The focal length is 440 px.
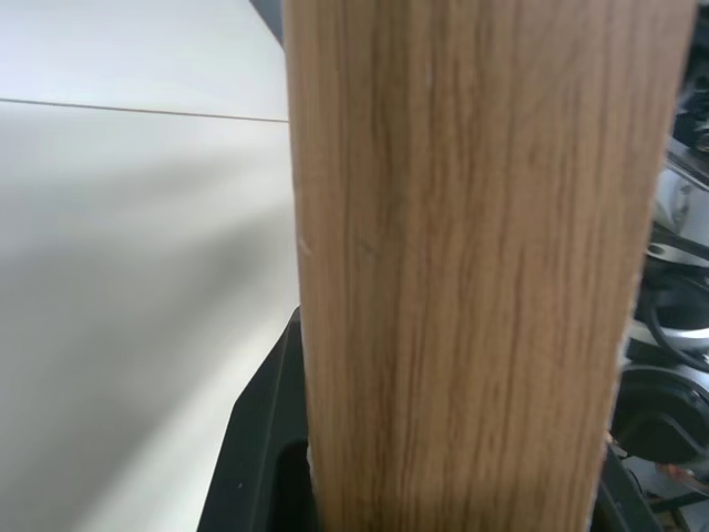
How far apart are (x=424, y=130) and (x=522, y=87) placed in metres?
0.011

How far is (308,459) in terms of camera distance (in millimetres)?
62

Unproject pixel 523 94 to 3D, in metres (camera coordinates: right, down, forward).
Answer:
(0.018, -0.019, 0.047)

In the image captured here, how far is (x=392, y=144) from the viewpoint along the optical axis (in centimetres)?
4.9

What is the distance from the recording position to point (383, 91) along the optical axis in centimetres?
4.7

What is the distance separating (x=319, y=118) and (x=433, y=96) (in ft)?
0.043

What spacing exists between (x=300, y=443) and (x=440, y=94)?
50 mm

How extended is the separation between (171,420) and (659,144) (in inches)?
8.66

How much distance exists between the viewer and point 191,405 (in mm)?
222

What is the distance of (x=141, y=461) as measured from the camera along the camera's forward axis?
189mm

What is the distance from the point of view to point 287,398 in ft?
0.221

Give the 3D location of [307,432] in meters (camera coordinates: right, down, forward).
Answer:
(-0.007, 0.024, 0.063)

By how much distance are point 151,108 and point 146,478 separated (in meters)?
0.257

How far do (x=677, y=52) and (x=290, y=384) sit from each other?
2.59 inches

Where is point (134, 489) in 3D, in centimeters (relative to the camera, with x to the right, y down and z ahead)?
(-9.3, 9.4, 18.2)

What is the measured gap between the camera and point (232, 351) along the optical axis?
26.1cm

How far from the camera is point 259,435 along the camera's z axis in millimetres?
63

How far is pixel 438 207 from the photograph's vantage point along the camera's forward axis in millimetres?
51
